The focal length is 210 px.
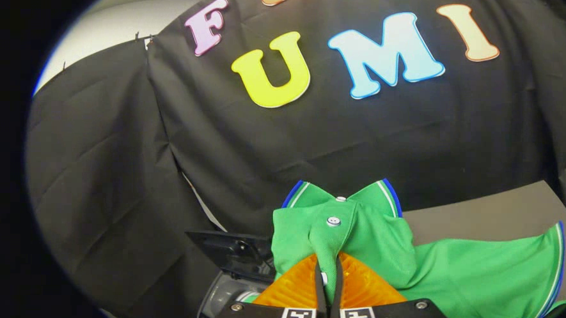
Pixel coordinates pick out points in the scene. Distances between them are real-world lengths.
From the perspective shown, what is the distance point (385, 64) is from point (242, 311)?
77.4 cm

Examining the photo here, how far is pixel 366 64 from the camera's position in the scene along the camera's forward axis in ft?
2.04

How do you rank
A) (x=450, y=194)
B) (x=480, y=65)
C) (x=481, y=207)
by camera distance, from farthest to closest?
(x=450, y=194), (x=480, y=65), (x=481, y=207)

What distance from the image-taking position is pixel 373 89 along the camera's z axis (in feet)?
2.13

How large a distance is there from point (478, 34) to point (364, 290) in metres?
0.87

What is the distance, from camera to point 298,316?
62mm

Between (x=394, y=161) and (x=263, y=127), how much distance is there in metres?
0.55

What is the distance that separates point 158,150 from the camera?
0.91m

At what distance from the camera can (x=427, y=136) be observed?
61.2 centimetres

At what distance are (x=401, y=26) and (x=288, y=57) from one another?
44.4cm

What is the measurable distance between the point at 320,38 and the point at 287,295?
2.742ft

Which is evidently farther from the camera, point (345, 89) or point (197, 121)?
point (197, 121)

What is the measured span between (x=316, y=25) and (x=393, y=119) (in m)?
0.51

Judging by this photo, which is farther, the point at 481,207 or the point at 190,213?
the point at 190,213

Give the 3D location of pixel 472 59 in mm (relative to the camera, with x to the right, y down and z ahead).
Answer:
(601, -411, 405)

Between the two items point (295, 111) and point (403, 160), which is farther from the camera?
point (295, 111)

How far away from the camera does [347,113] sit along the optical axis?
0.73 m

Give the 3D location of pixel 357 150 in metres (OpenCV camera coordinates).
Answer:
(0.279, -0.039, 0.759)

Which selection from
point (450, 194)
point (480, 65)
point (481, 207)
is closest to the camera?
point (481, 207)

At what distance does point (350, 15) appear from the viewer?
1.832ft

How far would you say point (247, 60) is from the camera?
2.617 feet

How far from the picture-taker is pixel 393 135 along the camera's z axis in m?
0.68

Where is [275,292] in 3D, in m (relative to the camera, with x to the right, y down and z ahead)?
(-0.009, 0.079, 0.089)
